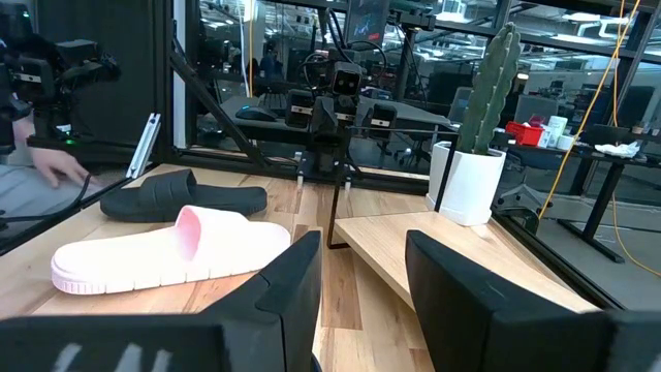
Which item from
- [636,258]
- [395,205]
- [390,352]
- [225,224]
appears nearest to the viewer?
[390,352]

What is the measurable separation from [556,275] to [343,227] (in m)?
0.34

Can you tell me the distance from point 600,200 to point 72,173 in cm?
382.9

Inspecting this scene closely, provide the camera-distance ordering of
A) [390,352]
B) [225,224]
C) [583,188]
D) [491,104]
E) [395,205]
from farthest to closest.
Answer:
1. [583,188]
2. [395,205]
3. [491,104]
4. [225,224]
5. [390,352]

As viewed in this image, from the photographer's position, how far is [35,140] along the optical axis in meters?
0.72

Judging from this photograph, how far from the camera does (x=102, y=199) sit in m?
0.47

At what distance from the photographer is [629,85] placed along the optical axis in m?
3.59

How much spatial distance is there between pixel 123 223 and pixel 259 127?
609 millimetres

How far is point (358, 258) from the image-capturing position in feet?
1.55

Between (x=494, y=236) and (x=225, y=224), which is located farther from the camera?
(x=494, y=236)

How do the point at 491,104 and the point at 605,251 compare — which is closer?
the point at 491,104

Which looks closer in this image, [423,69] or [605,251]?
[605,251]

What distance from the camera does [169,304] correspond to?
0.34 meters

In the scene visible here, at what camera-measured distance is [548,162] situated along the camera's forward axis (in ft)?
8.73

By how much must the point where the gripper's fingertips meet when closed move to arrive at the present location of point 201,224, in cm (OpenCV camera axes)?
(-15.8, 2.2, 25.7)

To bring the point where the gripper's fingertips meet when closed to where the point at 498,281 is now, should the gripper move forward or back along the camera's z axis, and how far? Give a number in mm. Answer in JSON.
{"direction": "back", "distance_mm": 39}

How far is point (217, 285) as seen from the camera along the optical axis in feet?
1.22

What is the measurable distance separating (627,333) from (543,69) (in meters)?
4.39

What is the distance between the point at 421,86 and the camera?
3.64 metres

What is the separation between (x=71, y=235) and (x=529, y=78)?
4.22m

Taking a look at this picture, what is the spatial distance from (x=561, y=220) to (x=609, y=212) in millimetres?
607

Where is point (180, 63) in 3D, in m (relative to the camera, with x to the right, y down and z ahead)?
(-0.321, -0.255, 0.682)

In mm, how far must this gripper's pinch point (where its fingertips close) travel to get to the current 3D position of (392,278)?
259

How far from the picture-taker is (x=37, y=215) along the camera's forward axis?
1.502 ft

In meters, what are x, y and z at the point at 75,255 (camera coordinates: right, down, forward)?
(-0.264, 0.069, 0.336)

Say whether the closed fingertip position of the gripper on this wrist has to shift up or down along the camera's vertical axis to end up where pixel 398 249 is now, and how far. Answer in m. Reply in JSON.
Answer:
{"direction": "down", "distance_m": 0.058}

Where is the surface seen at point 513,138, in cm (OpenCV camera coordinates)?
(129.5, -35.6, 243.4)
